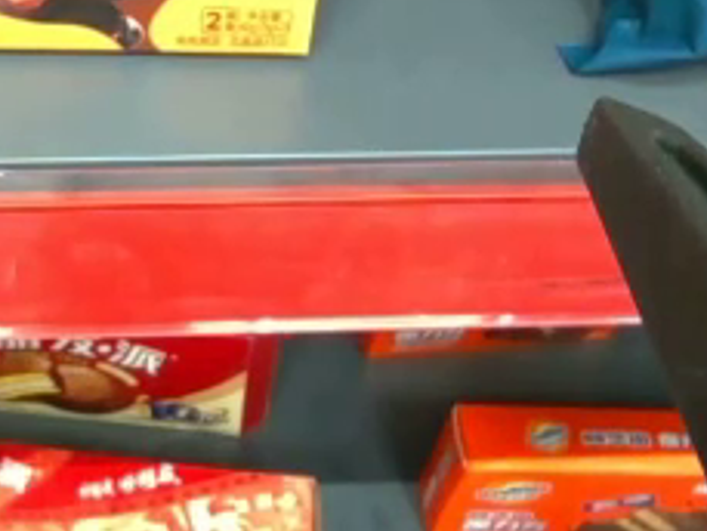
Operator: How far apart, point to point, are the spot at pixel column 202, row 483 and the spot at pixel column 211, row 149?
A) 0.290 metres B) 0.133 metres C) 0.629 metres
Robot: A) 0.290 metres
Operator: How far from the camera would you say the spot at pixel column 430, row 242 is?
A) 0.131 metres B) 0.271 metres
Robot: B) 0.271 metres
Operator: I'd like to know which is nearer the camera: the spot at pixel column 338, row 393 or the spot at pixel column 202, row 483.
A) the spot at pixel column 338, row 393 B) the spot at pixel column 202, row 483
Robot: B) the spot at pixel column 202, row 483
